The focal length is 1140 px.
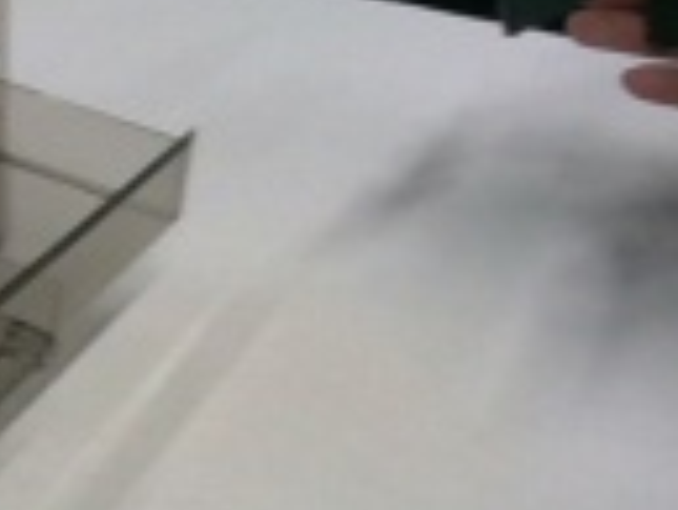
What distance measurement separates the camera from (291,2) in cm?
64.2

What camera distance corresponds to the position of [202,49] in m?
0.565

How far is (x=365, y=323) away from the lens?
0.377 m

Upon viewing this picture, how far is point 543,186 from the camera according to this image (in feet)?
1.583

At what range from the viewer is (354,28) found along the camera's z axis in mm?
614

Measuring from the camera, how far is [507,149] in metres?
0.508

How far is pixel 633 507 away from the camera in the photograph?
1.057 feet

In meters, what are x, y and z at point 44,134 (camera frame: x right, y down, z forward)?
(-0.091, -0.038, 0.345)

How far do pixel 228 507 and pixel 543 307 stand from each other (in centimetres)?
15.2

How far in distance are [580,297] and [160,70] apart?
0.752 ft

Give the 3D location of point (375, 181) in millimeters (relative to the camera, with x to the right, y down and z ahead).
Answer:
(12, -29, 465)

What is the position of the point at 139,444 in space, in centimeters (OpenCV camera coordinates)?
(-5.5, 5.2, 30.8)

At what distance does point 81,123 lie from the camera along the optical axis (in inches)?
13.30

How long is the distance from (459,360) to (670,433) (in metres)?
0.061

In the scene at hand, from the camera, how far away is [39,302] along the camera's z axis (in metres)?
0.267
